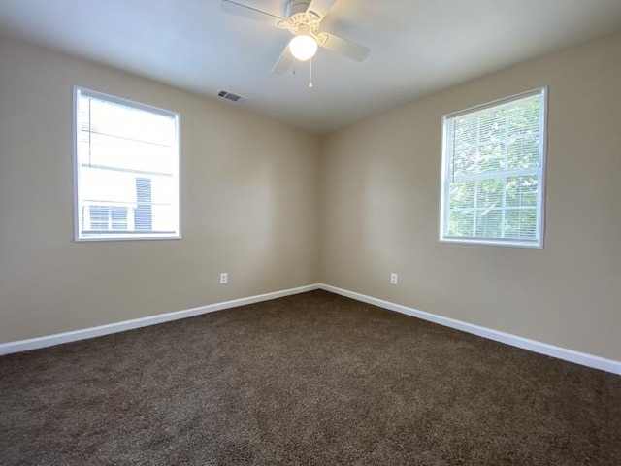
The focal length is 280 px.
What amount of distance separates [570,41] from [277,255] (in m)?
3.60

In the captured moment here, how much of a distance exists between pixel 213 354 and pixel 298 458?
4.14 feet

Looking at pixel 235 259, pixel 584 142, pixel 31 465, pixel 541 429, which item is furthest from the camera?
pixel 235 259

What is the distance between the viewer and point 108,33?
7.07ft

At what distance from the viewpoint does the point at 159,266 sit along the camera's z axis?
118 inches

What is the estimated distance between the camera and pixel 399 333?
9.17ft

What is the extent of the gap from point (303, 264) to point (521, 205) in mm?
2847

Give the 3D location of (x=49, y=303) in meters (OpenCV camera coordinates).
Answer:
(-2.25, 0.61, 2.42)

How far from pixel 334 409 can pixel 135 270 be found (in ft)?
7.72

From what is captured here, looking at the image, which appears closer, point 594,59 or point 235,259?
point 594,59

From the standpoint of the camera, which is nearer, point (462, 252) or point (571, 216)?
point (571, 216)

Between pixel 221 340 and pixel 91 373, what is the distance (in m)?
0.95

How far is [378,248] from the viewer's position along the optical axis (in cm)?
370

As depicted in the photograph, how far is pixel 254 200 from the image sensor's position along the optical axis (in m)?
3.77

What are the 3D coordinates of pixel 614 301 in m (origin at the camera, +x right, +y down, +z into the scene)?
(2.26, 0.51, 2.09)

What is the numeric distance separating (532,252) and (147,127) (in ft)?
12.7

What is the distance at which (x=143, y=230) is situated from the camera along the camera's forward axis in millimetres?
2943

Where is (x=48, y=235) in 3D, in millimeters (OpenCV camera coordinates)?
(-2249, 21, 2406)

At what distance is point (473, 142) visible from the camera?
285cm

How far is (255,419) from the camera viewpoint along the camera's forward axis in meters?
1.56

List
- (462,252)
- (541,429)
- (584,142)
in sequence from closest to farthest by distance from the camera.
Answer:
(541,429)
(584,142)
(462,252)

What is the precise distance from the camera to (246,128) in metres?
3.64
